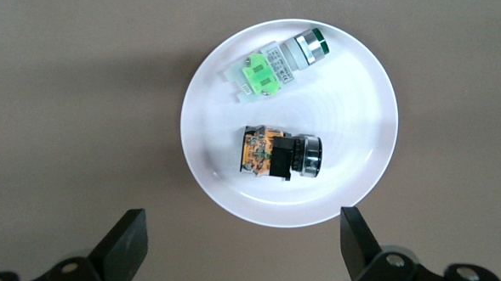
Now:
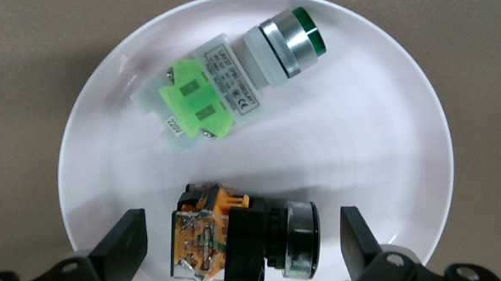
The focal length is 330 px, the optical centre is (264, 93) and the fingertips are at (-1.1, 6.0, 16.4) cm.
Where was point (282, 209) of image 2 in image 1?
[301, 139]
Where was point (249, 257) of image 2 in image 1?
[283, 162]
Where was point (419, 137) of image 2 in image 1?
[380, 104]
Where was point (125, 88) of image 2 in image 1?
[216, 69]
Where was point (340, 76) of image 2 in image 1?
[337, 66]
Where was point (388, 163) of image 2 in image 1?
[362, 118]
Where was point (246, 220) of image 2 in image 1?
[282, 142]
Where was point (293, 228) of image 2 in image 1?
[308, 149]
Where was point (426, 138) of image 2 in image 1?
[383, 105]
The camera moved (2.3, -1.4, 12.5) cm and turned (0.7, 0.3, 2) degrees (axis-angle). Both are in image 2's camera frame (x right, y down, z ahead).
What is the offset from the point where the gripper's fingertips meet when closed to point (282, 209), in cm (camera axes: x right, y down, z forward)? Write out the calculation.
Same point in image 1: (301, 139)
Lens distortion: small
Without the rotation = (301, 139) rotated by (-0.7, -0.3, -2) degrees = (301, 142)
Parallax in y = 142 − 209 = -67 px
Pixels from centre = 142 − 93 = 49 px
Depth = (focal length × move down − pixels from centre × move ahead) ÷ parallax = (330 × (-1.4) − 49 × 12.5) ÷ (-67) = (-462 − 612.5) ÷ (-67) = -1074.5 ÷ (-67) = 16.0 cm
Right of the camera = (x − centre x) × depth ÷ focal length = (282 − 264) × 16.0 ÷ 330 = 0.9 cm
Down from the camera = (y − centre y) × depth ÷ focal length = (209 − 93) × 16.0 ÷ 330 = 5.6 cm
From the fingertips = (right, down, depth) − fingertips = (0.9, 5.6, 16.0) − (-1.1, 6.0, 16.4) = (2.0, -0.4, -0.4) cm
Between the fingers? yes
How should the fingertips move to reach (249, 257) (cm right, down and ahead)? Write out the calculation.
Same point in image 1: (283, 162)
Lens distortion: small
Without the rotation = (283, 162) rotated by (-0.7, -0.3, -2) degrees = (284, 166)
Parallax in y = 166 − 257 = -91 px
Pixels from centre = 166 − 93 = 73 px
Depth = (focal length × move down − pixels from centre × move ahead) ÷ parallax = (330 × (-1.4) − 73 × 12.5) ÷ (-91) = (-462 − 912.5) ÷ (-91) = -1374.5 ÷ (-91) = 15.1 cm
Right of the camera = (x − centre x) × depth ÷ focal length = (249 − 264) × 15.1 ÷ 330 = -0.7 cm
Down from the camera = (y − centre y) × depth ÷ focal length = (257 − 93) × 15.1 ÷ 330 = 7.5 cm
From the fingertips = (right, down, depth) − fingertips = (-0.7, 7.5, 15.1) − (-1.1, 6.0, 16.4) = (0.4, 1.5, -1.3) cm
Between the fingers? maybe
